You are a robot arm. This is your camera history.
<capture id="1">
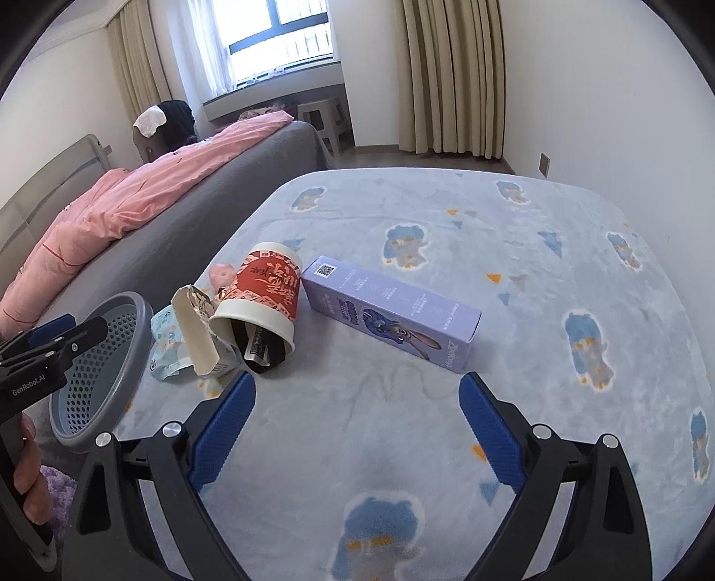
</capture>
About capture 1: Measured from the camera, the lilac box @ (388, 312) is 19.5 cm away.
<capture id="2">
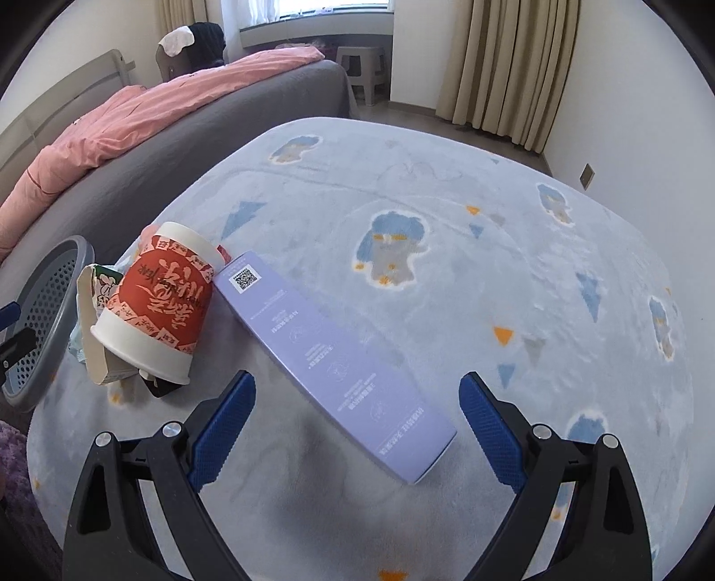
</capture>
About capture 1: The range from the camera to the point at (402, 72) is 124.0 cm.
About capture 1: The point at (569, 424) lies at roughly 14.6 cm from the camera.
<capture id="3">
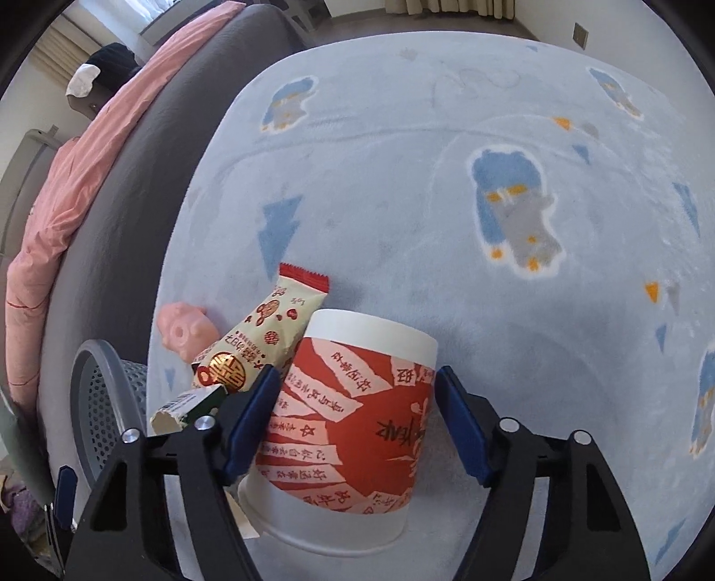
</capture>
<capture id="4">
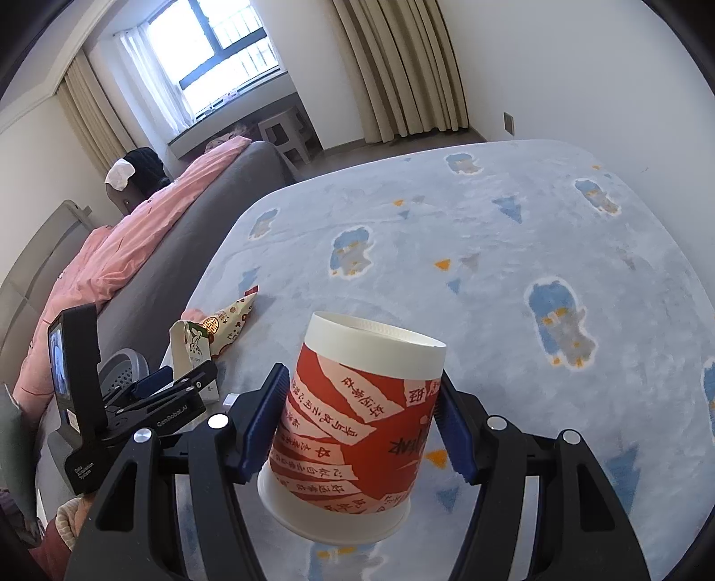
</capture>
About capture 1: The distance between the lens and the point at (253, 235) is 38.1 cm.
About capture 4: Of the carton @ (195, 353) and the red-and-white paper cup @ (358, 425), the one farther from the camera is the carton.
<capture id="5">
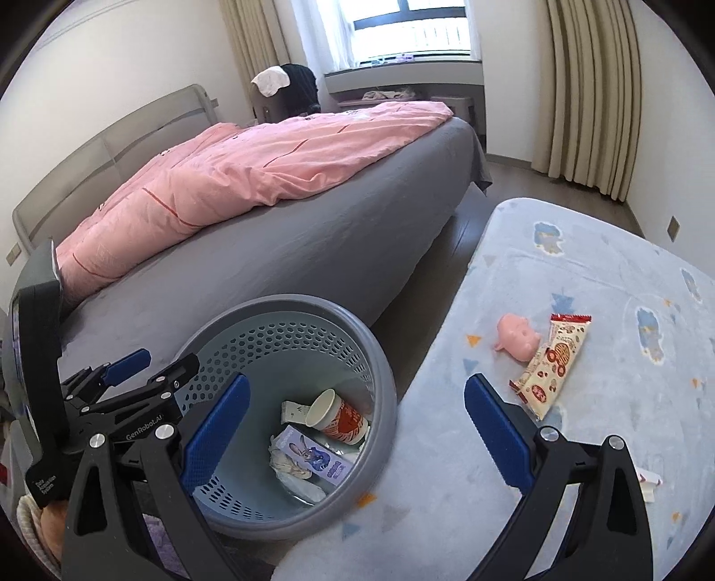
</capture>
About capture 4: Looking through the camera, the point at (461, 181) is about 33.7 cm away.
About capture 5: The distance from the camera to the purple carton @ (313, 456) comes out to 36.2 cm.
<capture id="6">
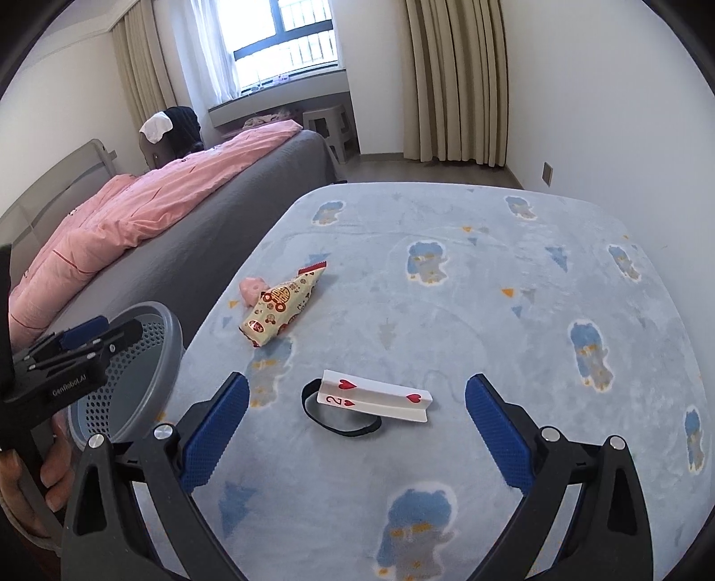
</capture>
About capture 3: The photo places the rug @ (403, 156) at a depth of 15.5 cm.
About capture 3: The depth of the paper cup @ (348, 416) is 8.0 cm.
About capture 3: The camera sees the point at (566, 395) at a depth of 10.2 cm.
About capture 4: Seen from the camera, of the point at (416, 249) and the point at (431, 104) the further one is the point at (431, 104).
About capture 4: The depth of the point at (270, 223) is 42.9 cm.
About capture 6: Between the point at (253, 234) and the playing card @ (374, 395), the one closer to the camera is the playing card @ (374, 395).
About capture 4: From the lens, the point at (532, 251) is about 22.7 cm away.
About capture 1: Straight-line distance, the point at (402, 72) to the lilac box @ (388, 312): 176.3 cm.
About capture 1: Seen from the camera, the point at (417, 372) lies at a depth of 20.4 cm.
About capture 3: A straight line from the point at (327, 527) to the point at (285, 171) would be 20.5 cm long.
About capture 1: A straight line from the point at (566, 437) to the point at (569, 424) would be 1.2 cm long.
